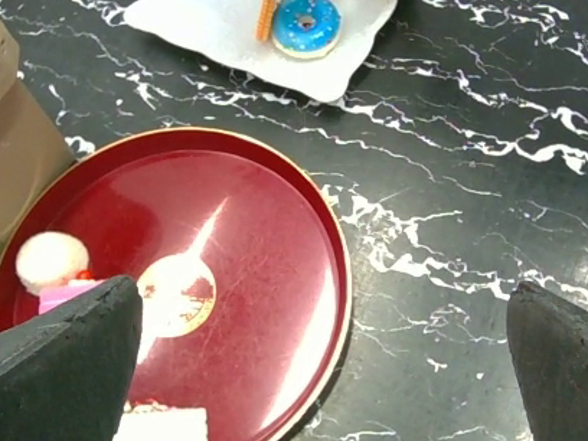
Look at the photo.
distance camera to the white puff (inches):
20
the white puff est. width (inches):
2
